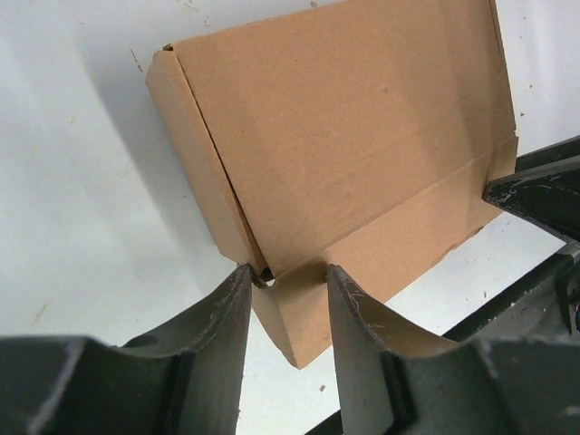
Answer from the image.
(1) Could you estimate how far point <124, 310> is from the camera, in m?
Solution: 0.164 m
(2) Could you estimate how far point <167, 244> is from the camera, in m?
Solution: 0.169 m
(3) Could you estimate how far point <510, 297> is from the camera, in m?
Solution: 0.305 m
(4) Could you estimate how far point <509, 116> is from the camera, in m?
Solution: 0.192 m
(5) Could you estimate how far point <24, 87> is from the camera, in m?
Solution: 0.137 m
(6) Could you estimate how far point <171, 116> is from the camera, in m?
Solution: 0.134 m
